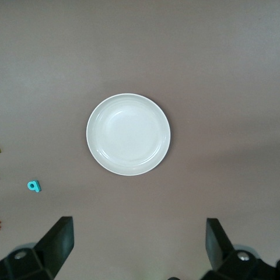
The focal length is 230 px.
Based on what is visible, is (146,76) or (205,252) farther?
(205,252)

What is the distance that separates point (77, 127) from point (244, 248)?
0.559 meters

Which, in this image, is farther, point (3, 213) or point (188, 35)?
point (3, 213)

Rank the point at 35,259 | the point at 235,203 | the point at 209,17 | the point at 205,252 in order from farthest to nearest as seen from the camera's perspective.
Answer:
the point at 205,252 > the point at 235,203 > the point at 209,17 > the point at 35,259

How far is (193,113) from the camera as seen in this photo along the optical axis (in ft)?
1.768

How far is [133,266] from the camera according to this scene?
64.6 centimetres

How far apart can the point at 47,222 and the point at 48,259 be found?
0.575 meters

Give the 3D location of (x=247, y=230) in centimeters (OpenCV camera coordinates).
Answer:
(29.6, 24.8, 59.5)

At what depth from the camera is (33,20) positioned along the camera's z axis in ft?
1.703

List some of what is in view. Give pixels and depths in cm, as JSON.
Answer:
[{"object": "beige plate", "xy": [129, 134], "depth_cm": 55.7}]

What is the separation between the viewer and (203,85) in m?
0.523

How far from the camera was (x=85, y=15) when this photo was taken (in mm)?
509

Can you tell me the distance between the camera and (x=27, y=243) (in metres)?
0.651

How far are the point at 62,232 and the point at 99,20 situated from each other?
19.45 inches

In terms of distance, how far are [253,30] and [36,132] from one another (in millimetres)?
566

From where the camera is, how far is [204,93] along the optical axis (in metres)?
0.527

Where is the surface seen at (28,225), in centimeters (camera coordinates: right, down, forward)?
(-30.4, 23.3, 63.8)

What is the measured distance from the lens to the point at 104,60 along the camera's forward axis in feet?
1.729
